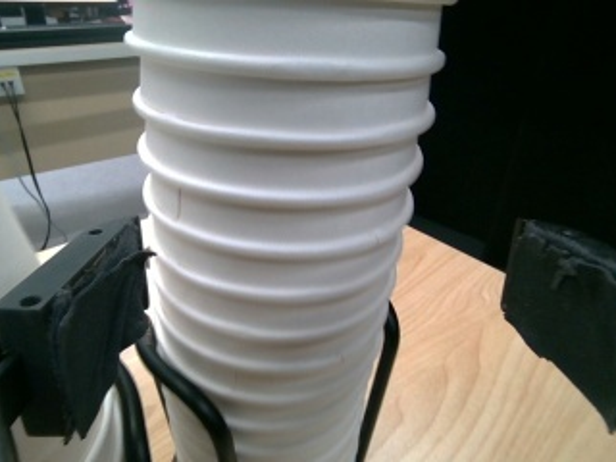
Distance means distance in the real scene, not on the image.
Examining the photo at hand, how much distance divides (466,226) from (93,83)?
4.175ft

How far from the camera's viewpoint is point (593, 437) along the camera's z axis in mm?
269

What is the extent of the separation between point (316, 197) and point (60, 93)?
154.9 centimetres

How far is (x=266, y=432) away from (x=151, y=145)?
9.1 centimetres

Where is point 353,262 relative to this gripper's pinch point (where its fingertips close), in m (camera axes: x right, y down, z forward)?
(0.008, 0.000, -0.017)

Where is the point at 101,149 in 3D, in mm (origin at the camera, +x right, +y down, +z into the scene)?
(-755, -298, 1475)

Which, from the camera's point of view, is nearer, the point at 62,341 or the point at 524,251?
the point at 62,341

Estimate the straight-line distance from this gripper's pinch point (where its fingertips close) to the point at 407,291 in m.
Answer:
0.290

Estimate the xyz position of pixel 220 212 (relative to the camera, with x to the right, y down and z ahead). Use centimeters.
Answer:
(-1.9, -0.4, 8.7)

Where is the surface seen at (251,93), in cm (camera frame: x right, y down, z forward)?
(-1.0, -2.5, 7.5)

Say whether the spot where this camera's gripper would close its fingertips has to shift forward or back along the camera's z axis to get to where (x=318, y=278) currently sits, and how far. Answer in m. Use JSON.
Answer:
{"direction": "back", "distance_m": 0.019}

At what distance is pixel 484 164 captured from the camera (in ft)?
3.360

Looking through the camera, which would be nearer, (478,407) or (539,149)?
(478,407)

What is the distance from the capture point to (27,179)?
1.370 m

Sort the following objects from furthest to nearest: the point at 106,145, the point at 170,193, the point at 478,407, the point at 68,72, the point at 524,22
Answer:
1. the point at 106,145
2. the point at 68,72
3. the point at 524,22
4. the point at 478,407
5. the point at 170,193

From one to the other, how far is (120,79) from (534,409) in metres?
1.548

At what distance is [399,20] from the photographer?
0.077m

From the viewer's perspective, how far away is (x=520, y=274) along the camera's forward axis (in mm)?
97

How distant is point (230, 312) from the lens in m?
0.099

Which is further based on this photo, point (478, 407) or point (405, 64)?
point (478, 407)

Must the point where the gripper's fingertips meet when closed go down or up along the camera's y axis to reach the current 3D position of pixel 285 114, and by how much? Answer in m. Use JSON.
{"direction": "up", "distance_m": 0.029}

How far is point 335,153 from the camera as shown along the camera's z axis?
0.082 metres

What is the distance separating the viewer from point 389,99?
0.271ft

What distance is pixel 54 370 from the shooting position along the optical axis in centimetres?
6.3

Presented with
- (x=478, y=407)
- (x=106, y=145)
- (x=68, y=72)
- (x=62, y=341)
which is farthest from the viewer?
(x=106, y=145)

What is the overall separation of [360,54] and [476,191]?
3.524ft

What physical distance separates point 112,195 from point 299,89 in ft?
7.127
